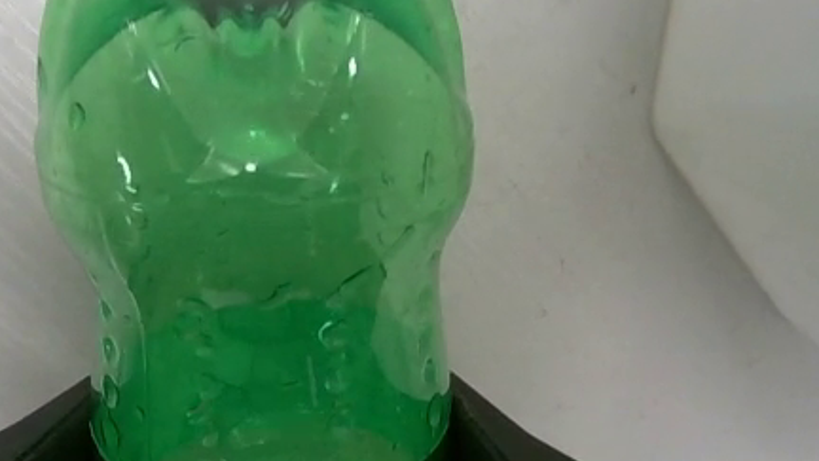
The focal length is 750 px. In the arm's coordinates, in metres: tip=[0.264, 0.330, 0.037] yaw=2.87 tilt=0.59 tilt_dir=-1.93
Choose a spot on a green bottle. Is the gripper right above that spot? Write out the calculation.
Green bottle: pixel (254, 131)
Spot straight below the gripper: (280, 386)
Gap right in the image ≈ -0.004 m
Gap up in the image ≈ 0.053 m
Image right, in the arm's axes = (cos(yaw), sin(yaw)) = (cos(2.87), sin(2.87)) = (-0.963, 0.268)
Image up, in the arm's axes = (-sin(yaw), cos(yaw)) = (-0.268, -0.963)
Move = gap right * image right + gap up * image up = -0.004 * (-0.963, 0.268) + 0.053 * (-0.268, -0.963) = (-0.010, -0.052) m
New position = tip + move = (0.264, 0.330) + (-0.010, -0.052) = (0.254, 0.278) m
Distance to move = sqrt((-0.010)^2 + (-0.052)^2) = 0.053 m
Lined up (within 0.02 m)? 0.053 >= 0.02, so no
